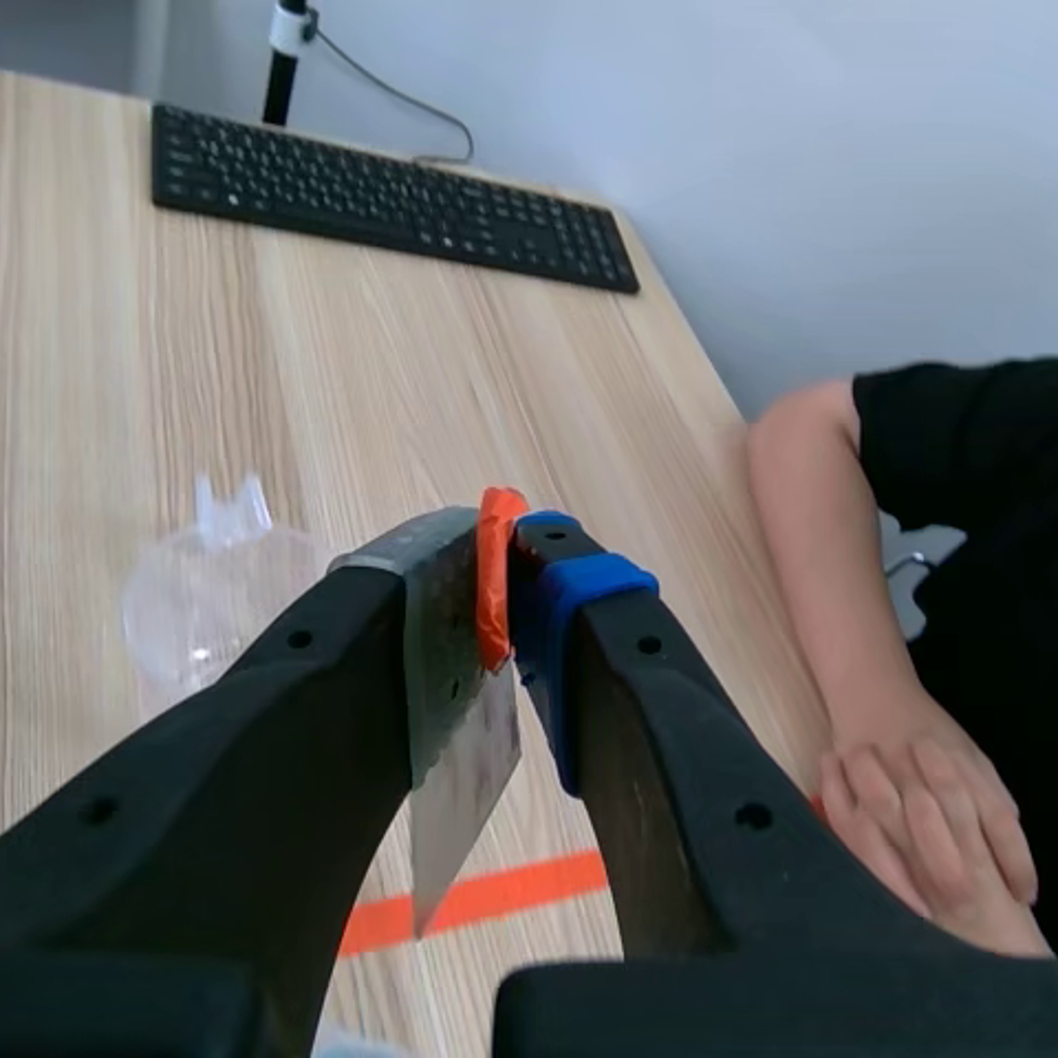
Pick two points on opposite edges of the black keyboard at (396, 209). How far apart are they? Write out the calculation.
Physical size ≈ 40.6 cm
Edge pixels: (153, 153), (630, 264)
Size in the image = √((630 - 153)² + (264 - 153)²) = 490 px
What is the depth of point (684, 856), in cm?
6.4
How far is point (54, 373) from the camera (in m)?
0.491
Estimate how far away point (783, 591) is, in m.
0.629
